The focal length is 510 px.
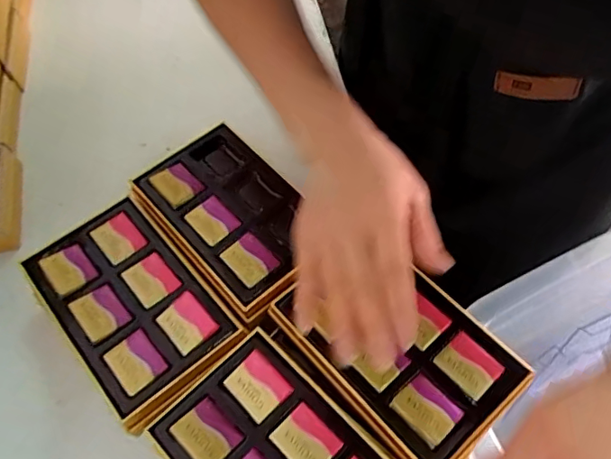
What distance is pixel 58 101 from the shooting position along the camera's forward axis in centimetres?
61.8

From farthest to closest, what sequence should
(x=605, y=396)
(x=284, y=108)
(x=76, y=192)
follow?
(x=76, y=192) > (x=284, y=108) > (x=605, y=396)

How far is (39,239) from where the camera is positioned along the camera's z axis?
499mm

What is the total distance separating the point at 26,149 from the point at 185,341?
31.8 centimetres

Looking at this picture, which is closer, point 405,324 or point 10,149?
point 405,324

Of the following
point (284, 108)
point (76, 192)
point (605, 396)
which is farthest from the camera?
point (76, 192)

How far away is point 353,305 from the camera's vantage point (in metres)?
0.294

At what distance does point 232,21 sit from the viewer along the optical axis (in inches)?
14.01

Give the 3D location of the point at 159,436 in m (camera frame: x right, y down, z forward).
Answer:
(-0.094, 0.136, 0.334)

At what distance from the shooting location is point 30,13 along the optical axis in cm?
67.4

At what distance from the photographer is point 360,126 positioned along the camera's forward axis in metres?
0.345

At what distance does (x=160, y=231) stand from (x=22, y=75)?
12.92 inches

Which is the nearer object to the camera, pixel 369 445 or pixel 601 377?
pixel 601 377

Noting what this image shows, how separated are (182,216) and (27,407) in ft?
0.649

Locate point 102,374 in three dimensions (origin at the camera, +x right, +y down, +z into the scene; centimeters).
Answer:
(-14.0, 10.1, 35.8)

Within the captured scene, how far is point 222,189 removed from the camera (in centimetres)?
44.0

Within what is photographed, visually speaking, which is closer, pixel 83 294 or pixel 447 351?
pixel 447 351

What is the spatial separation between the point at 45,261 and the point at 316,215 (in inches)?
8.90

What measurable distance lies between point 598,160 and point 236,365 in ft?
1.118

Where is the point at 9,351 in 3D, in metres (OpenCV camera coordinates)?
(-0.252, 0.105, 0.448)

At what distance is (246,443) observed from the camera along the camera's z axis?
1.074 feet

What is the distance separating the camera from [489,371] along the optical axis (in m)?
0.339

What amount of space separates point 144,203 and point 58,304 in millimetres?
103
